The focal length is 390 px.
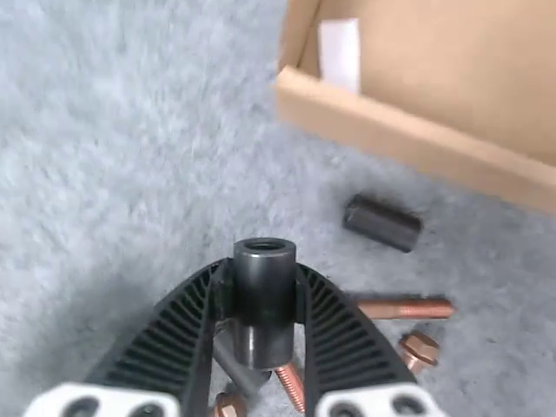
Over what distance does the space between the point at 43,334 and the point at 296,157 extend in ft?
0.52

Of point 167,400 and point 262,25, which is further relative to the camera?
point 262,25

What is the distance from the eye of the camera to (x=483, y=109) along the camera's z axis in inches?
7.57

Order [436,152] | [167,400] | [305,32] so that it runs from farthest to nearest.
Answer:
[305,32] > [436,152] > [167,400]

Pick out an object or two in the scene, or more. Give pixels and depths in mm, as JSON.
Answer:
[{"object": "loose bolt", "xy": [404, 307], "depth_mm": 192}, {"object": "upright sleeve", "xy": [263, 303], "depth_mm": 114}]

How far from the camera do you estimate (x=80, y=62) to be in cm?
19.2

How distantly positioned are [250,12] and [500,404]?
235mm

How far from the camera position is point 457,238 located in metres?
0.20

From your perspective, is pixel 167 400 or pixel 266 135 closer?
pixel 167 400

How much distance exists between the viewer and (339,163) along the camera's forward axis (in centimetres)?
19.6

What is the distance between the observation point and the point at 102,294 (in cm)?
20.1

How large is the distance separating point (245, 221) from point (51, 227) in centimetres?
9.8

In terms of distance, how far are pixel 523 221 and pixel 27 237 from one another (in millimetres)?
251

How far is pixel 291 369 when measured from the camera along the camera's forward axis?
196mm

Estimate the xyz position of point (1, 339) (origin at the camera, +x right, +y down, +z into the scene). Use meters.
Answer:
(-0.148, 0.068, 0.203)

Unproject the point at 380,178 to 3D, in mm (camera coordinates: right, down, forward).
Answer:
(47, -15, 197)

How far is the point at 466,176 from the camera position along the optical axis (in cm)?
16.7

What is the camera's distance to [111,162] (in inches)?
7.72
